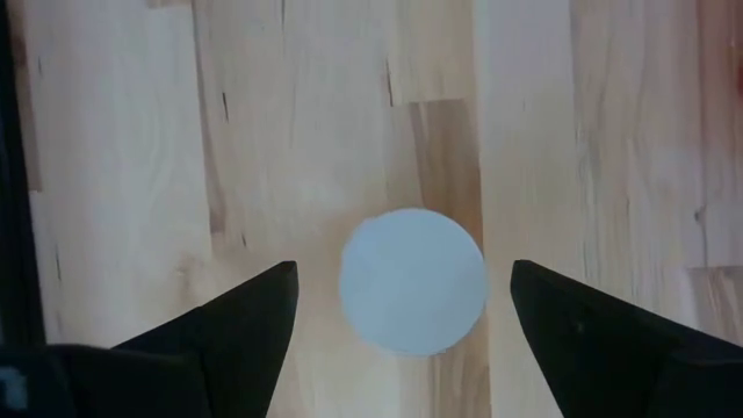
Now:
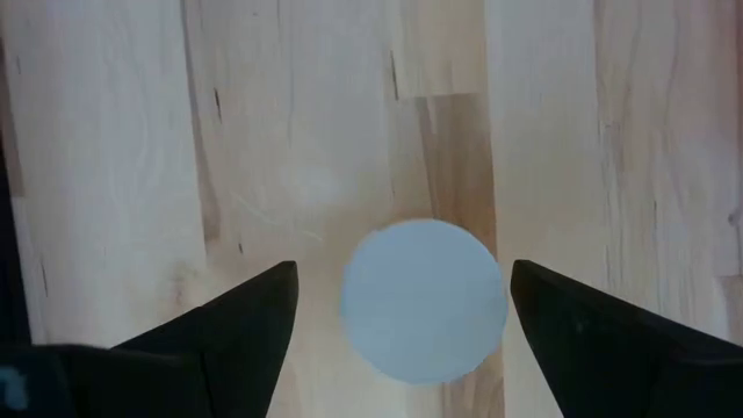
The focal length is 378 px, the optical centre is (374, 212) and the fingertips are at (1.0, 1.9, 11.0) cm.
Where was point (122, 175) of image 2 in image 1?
[134, 173]
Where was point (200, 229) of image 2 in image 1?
[206, 222]
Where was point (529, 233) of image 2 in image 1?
[514, 229]
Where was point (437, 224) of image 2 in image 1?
[426, 214]
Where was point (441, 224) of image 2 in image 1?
[430, 214]
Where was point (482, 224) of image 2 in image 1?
[470, 220]
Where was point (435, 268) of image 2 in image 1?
[424, 251]
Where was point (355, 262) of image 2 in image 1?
[352, 245]
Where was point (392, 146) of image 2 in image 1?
[387, 147]
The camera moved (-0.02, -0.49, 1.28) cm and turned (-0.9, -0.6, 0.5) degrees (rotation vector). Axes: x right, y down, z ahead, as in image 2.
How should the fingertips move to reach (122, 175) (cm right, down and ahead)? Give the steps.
In image 1: (134, 173)
Lens distortion: small
With the camera's turn undone = (134, 173) rotated by (0.9, 0.6, -0.5) degrees = (139, 169)
Disparity in x = 139 - 122 = 17 px
Pixels from centre = 139 - 374 = -235 px
Depth = (focal length * move right - pixels from centre * move ahead) / disparity = (378 * (-0.02) - (-235) * 1.28) / 17 = (-7.56 - (-300.8)) / 17 = 293.24 / 17 = 17.2 cm
Right of the camera = (x - centre x) * depth / focal length = (122 - 374) * 17.2 / 378 = -11.5 cm
Down from the camera = (y - centre y) * depth / focal length = (175 - 212) * 17.2 / 378 = -1.7 cm
From the fingertips = (right, down, depth) - fingertips = (-11.5, -1.7, 17.2) - (1.0, 1.9, 11.0) = (-12.5, -3.6, 6.2) cm
Between the fingers? no
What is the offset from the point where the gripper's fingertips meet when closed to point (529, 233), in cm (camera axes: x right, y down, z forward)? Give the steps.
In image 1: (514, 229)
Lens distortion: small, but the parallax is too slight for a reliable depth
Depth ≈ 16.1 cm
Right of the camera = (x - centre x) * depth / focal length = (529 - 374) * 16.1 / 378 = 6.6 cm
Down from the camera = (y - centre y) * depth / focal length = (233 - 212) * 16.1 / 378 = 0.9 cm
From the fingertips = (right, down, depth) - fingertips = (6.6, 0.9, 16.1) - (1.0, 1.9, 11.0) = (5.6, -1.0, 5.1) cm
Between the fingers? no
